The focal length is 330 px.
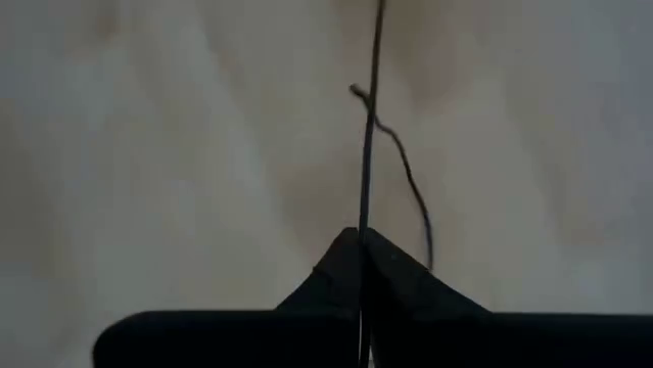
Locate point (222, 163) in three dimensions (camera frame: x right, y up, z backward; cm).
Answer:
(-5.7, 1.1, -18.3)

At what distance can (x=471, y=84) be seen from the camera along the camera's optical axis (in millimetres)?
171

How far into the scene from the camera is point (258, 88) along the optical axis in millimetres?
180

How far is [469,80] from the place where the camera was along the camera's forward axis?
17.1 centimetres

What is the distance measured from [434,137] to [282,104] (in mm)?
82

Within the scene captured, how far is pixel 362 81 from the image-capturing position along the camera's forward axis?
175 millimetres

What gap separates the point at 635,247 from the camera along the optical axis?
0.167 metres

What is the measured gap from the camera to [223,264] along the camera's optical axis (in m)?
0.185

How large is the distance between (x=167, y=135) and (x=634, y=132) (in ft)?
0.803

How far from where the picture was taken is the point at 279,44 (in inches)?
7.01

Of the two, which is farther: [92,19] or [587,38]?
[92,19]

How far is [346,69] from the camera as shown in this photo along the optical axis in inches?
6.92

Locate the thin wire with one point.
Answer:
[364,221]

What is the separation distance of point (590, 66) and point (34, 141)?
0.306m

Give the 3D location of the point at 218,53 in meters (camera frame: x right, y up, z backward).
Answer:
(-0.059, 0.071, -0.181)

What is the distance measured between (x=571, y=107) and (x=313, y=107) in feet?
0.436
